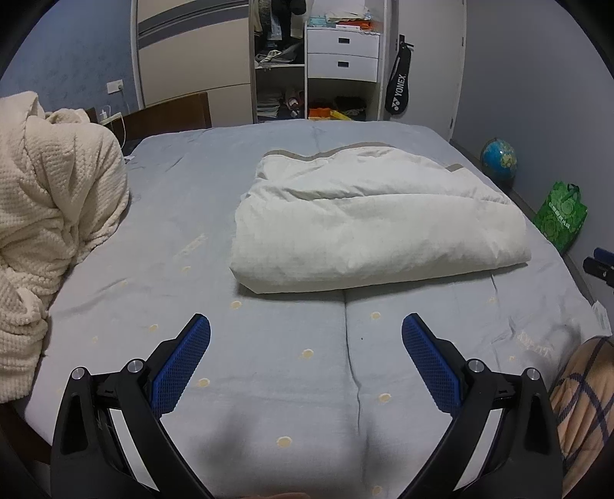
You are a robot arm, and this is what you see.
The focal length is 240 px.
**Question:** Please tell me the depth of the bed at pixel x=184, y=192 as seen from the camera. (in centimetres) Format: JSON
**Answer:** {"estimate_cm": 55.0}

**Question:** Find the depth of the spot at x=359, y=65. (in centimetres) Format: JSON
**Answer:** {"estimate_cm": 121.2}

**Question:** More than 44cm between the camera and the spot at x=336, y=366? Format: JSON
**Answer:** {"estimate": false}

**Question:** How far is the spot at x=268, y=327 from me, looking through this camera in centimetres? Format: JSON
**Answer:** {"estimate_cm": 27.4}

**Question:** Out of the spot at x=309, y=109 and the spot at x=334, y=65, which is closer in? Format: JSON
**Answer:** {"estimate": "spot at x=334, y=65"}

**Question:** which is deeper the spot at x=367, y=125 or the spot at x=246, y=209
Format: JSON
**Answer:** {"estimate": "spot at x=367, y=125"}

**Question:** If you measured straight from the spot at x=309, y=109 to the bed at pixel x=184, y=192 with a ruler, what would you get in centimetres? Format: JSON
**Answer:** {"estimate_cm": 147.9}

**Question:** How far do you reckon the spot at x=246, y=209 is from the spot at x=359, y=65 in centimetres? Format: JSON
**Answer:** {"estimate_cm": 156.8}

